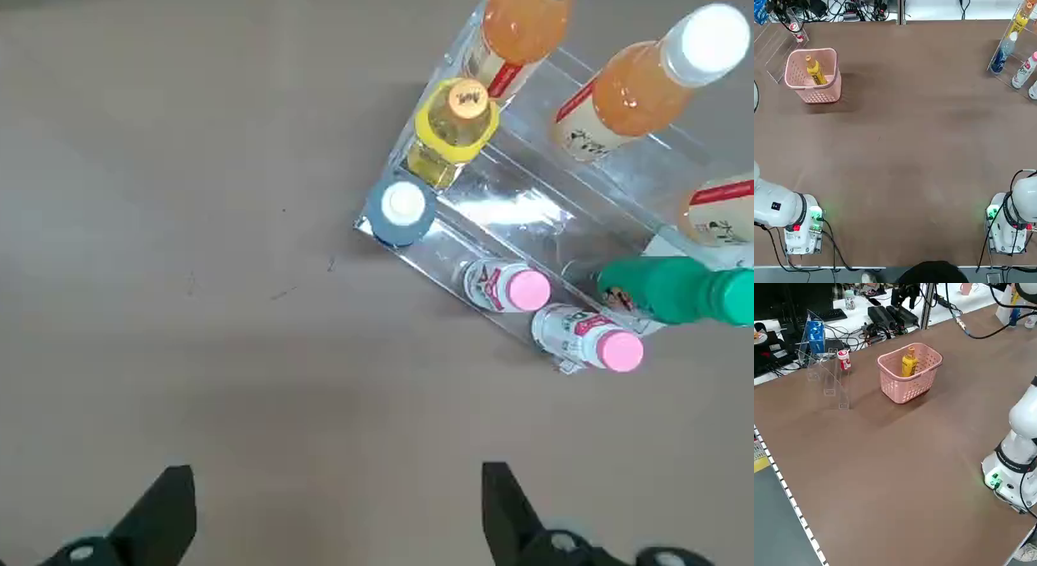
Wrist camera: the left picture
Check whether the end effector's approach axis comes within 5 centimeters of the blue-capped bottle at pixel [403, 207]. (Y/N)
N

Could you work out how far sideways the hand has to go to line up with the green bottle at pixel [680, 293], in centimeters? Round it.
right 28 centimeters

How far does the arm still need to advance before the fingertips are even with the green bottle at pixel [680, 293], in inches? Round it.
approx. 11 inches

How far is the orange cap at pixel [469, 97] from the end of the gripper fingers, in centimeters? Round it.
approx. 29 centimeters

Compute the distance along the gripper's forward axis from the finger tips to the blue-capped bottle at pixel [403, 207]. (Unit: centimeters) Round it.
approx. 30 centimeters

